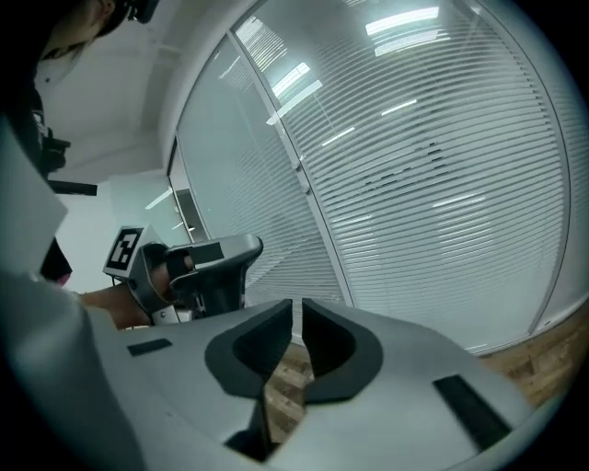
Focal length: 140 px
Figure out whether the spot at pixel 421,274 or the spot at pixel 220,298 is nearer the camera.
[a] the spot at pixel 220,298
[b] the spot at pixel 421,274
[a]
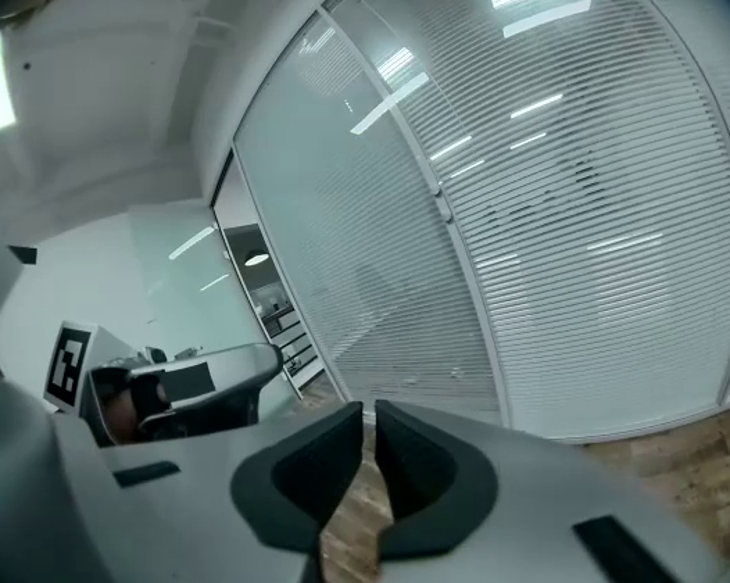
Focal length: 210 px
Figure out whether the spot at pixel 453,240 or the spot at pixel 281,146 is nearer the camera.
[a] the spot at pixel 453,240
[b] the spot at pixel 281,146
[a]
